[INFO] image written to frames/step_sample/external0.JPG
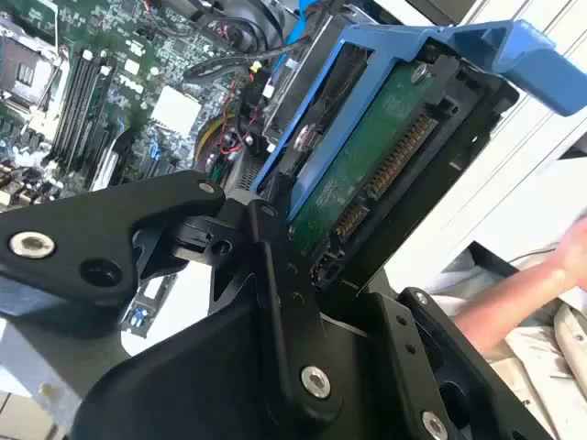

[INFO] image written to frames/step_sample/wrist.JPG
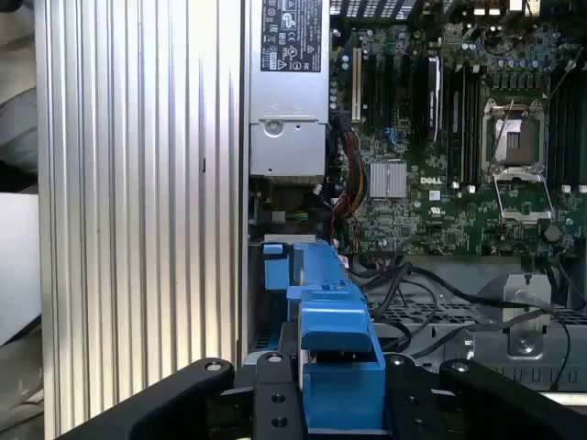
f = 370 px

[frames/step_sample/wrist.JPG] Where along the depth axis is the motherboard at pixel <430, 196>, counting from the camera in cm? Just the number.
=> 44.6
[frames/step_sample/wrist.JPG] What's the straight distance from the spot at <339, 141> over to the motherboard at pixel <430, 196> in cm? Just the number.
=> 13.2
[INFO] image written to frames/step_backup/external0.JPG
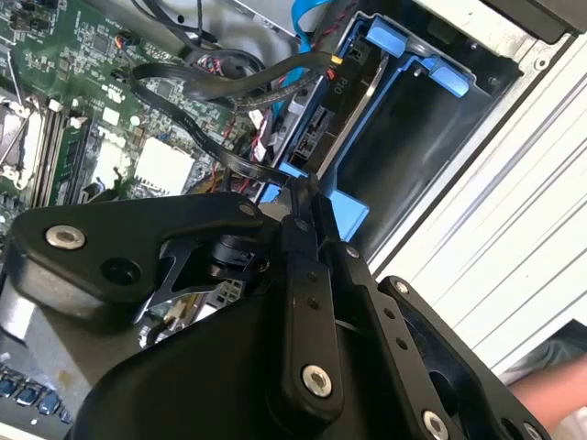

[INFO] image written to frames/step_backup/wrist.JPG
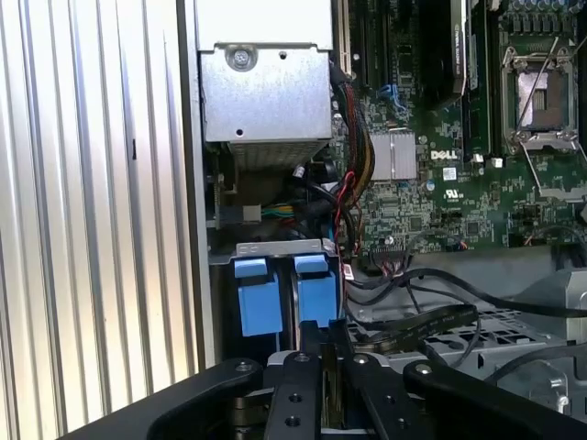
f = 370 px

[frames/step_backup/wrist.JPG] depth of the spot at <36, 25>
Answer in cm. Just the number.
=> 30.7
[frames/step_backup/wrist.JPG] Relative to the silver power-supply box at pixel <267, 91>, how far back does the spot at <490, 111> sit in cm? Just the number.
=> 15.7
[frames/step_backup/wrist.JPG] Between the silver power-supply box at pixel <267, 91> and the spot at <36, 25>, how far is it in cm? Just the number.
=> 26.8
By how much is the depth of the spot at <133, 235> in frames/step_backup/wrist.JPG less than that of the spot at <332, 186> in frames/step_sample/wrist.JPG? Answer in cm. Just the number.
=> 10.9
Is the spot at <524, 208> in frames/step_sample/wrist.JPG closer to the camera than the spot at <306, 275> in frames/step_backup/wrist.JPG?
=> no
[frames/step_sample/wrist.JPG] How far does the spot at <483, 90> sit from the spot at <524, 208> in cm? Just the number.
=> 15.4
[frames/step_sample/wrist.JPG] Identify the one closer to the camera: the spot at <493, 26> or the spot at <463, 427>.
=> spot at <463, 427>
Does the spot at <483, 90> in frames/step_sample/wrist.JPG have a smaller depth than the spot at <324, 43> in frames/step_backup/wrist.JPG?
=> no
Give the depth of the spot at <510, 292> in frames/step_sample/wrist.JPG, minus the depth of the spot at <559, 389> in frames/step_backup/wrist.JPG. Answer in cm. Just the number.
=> 16.0
